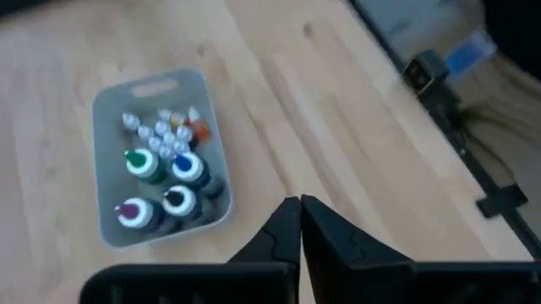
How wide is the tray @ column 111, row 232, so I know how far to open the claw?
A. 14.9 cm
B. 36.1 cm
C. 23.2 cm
A
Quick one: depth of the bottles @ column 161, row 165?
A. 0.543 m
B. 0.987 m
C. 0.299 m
C
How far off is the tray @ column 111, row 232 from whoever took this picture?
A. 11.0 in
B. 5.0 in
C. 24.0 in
A
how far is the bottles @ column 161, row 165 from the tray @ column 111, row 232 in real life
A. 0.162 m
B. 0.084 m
B
